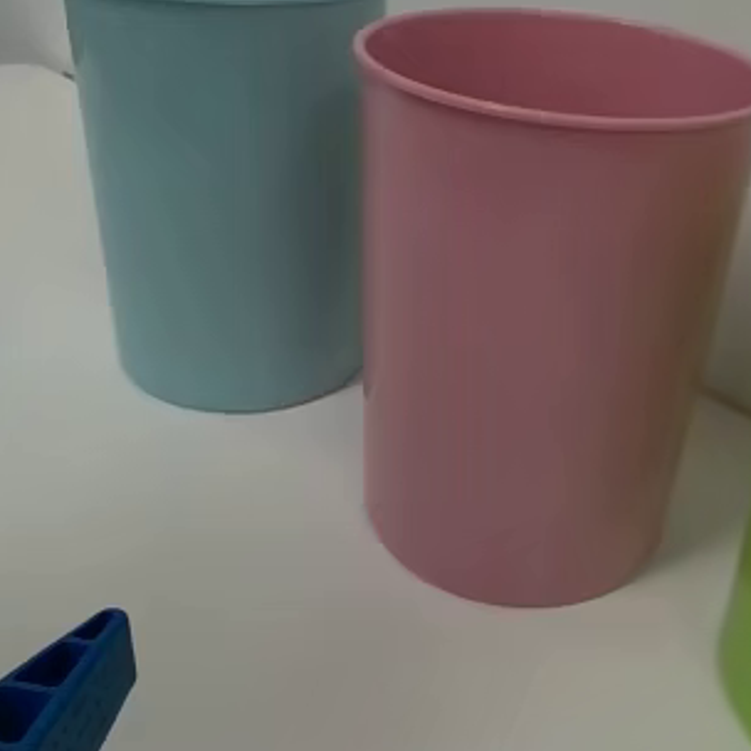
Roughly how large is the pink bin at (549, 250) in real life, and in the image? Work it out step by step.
Physical size: about 26.6 cm
Edges: (565, 13), (565, 601)
Apparent size = 601 - 13 = 588 px
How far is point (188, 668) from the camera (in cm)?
38.2
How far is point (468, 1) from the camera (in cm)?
62.0
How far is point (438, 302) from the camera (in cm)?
36.2
